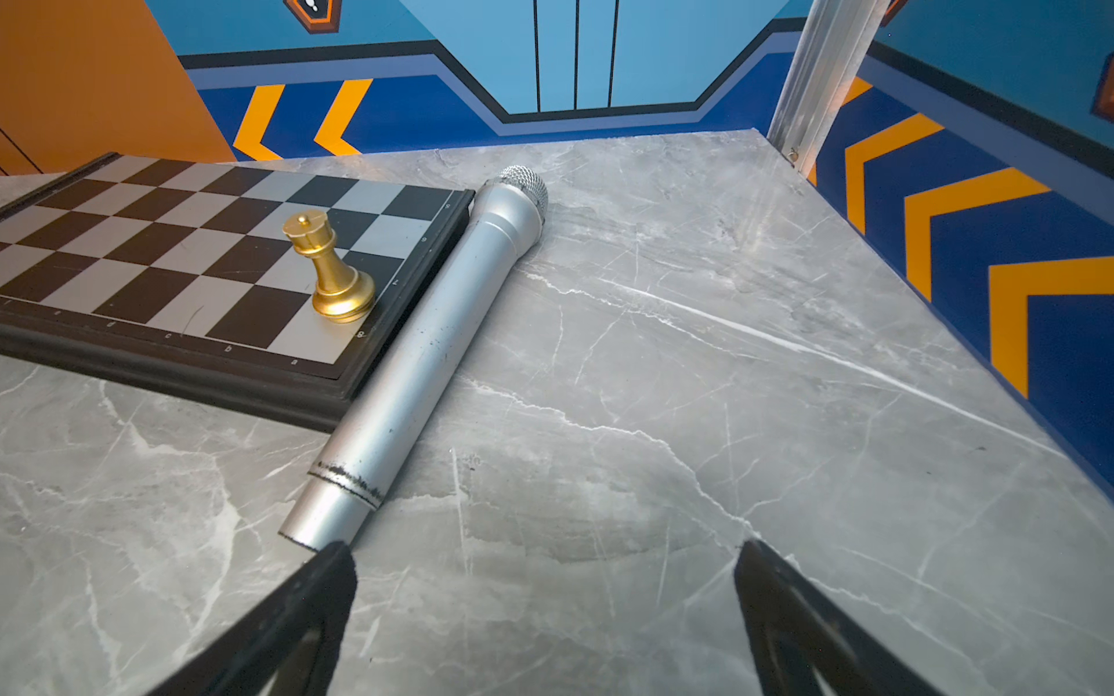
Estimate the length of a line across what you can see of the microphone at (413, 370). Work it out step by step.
True span ≈ 22.2 cm
Opposite edges: (309, 547), (532, 171)
Span in the image = √((532 - 309)² + (547 - 171)²) = 437 px
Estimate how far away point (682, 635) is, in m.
0.140
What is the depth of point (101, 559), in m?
0.161
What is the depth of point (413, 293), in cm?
20.1
